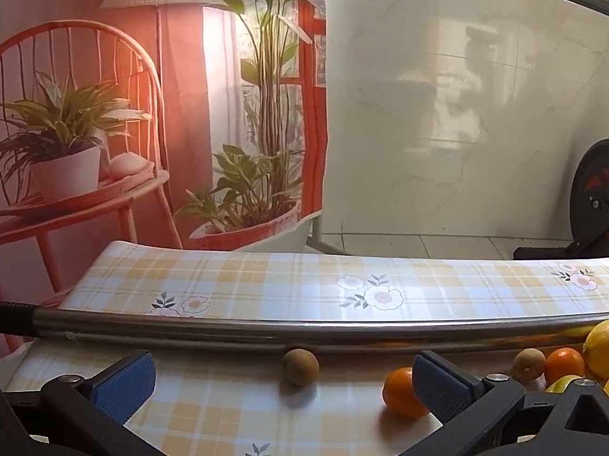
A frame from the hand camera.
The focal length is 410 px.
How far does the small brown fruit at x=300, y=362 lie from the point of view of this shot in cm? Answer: Roughly 28.7 centimeters.
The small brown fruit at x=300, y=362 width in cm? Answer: Roughly 2.6 centimeters.
